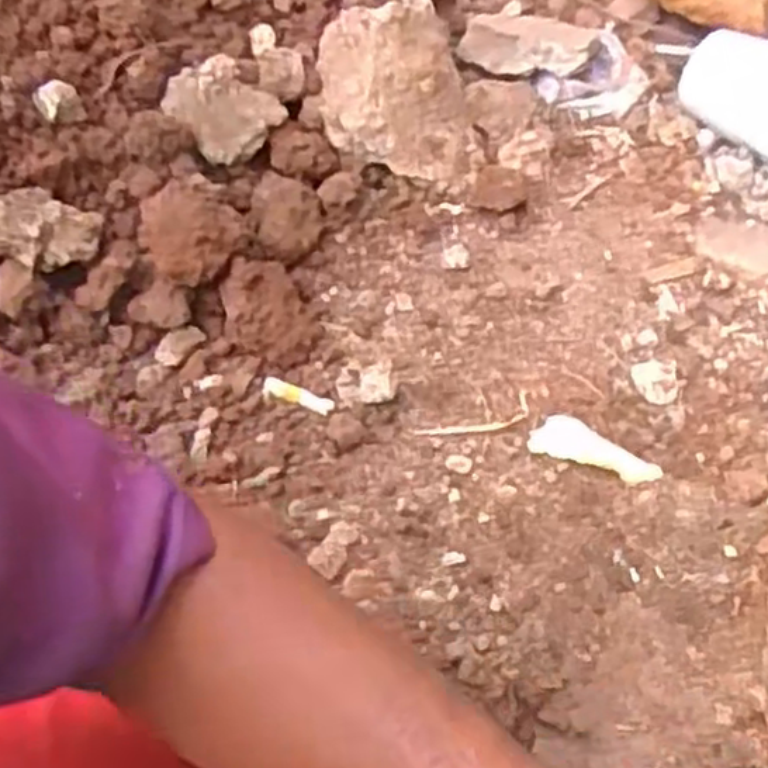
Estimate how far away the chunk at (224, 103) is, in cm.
59.0
